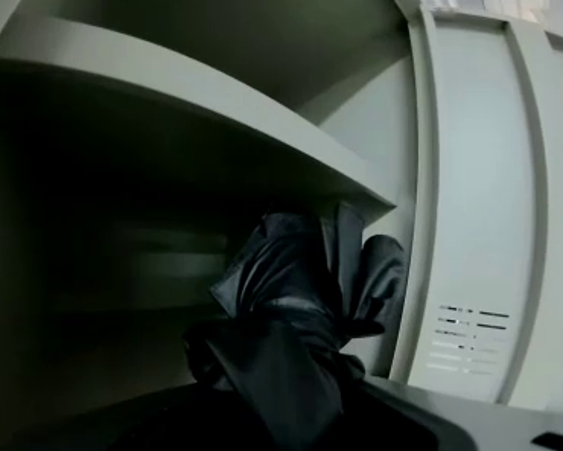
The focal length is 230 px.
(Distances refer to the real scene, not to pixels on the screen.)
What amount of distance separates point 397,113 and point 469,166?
100 mm

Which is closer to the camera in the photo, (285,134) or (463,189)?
(285,134)

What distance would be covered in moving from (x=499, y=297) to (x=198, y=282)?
456 millimetres

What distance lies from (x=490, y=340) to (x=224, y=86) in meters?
0.27

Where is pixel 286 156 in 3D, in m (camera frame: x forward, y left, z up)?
(0.152, -0.003, 0.046)

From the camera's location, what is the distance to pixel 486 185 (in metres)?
0.17

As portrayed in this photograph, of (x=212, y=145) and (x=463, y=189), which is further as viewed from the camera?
(x=463, y=189)

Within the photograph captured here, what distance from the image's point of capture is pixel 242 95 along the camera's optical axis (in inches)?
4.29

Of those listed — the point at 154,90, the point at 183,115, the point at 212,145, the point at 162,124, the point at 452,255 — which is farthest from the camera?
the point at 452,255

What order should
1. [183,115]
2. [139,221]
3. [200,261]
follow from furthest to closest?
[200,261] → [139,221] → [183,115]

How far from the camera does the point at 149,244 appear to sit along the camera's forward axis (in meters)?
0.36

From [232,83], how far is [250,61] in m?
0.28

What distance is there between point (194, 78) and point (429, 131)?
0.651 ft

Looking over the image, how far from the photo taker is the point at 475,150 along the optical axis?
17.5cm

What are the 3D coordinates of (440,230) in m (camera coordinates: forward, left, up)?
(0.181, -0.142, 0.000)

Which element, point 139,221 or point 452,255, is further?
point 139,221

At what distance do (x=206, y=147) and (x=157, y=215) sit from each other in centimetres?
27.1

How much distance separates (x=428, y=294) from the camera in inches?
6.94

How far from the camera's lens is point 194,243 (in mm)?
423

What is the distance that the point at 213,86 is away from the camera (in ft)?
0.32

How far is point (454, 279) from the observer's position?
0.17 metres

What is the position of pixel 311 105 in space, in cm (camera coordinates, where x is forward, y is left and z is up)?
(34.8, -4.4, 18.7)

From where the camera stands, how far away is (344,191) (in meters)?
0.22
